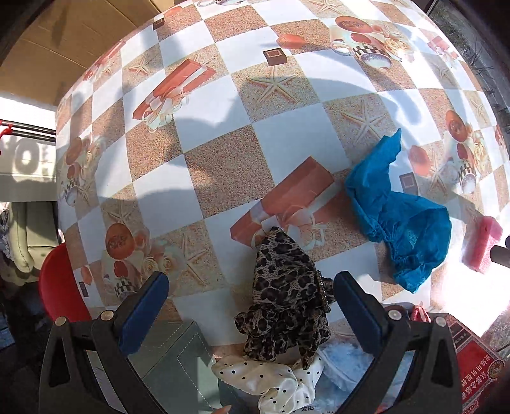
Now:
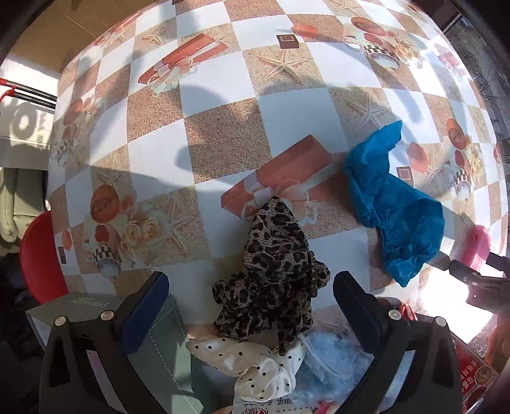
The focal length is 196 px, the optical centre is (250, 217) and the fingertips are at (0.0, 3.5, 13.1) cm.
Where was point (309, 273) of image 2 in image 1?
[318, 293]
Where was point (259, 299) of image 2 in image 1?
[279, 323]
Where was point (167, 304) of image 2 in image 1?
[190, 330]
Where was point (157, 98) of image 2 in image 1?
[154, 134]
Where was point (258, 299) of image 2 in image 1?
[279, 323]
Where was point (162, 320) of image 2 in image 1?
[188, 346]
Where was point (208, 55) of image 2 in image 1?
[197, 82]
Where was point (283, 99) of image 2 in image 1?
[278, 122]
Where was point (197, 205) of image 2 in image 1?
[208, 239]
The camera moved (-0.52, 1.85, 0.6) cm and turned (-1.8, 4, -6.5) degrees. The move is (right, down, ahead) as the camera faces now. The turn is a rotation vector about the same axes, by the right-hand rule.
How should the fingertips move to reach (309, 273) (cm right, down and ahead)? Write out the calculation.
Same point in image 1: (318, 293)
Lens distortion: too large to triangulate
Estimated depth ~ 12.9 cm
Right of the camera ~ 4.2 cm
Down from the camera ~ 3.9 cm
Offset = (right, down, depth) - fingertips = (4.2, 3.9, 12.9) - (0.0, 3.5, 13.1) = (4.2, 0.4, -0.2) cm
Between the fingers? maybe
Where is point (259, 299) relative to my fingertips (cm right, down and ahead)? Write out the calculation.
Same point in image 1: (279, 323)
Lens distortion: too large to triangulate
Estimated depth ~ 13.7 cm
Right of the camera ~ 0.7 cm
Down from the camera ~ 6.1 cm
Offset = (right, down, depth) - fingertips = (0.7, 6.1, 13.7) - (0.0, 3.5, 13.1) = (0.7, 2.6, 0.6) cm
Between the fingers? no
